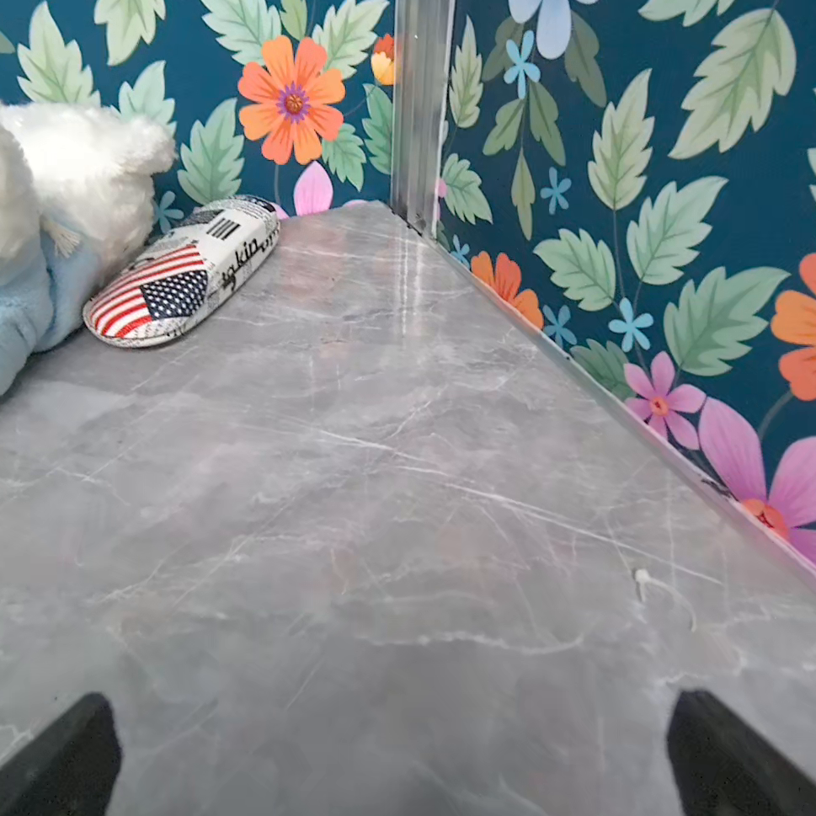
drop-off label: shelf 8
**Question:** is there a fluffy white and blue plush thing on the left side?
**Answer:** yes, there's a fluffy white and light blue plush on the left.

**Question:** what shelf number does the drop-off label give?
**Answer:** shelf 8

**Question:** Looking at this photo, what's the depth of the flag-print case at (185,275), in m?
**Answer:** 0.339 m.

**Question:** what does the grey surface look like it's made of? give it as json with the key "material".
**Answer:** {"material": "marble or marble-look material"}

**Question:** What's the grasp width for the flag-print case at (185,275), in m?
**Answer:** 0.059 m.

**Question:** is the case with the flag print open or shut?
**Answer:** it's shut.

